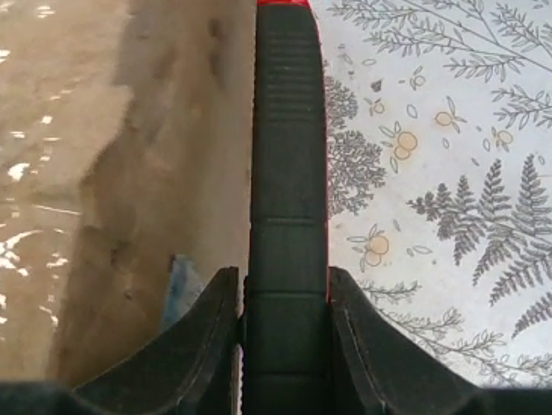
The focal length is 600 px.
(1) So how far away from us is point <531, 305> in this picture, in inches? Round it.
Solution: 11 inches
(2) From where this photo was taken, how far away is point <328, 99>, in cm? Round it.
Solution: 33 centimetres
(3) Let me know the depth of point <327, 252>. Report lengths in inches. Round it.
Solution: 5 inches
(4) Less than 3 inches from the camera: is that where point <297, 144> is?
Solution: Nope
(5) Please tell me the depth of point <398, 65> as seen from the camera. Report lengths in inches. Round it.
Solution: 13 inches
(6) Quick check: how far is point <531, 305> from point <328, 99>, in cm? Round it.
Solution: 15 centimetres
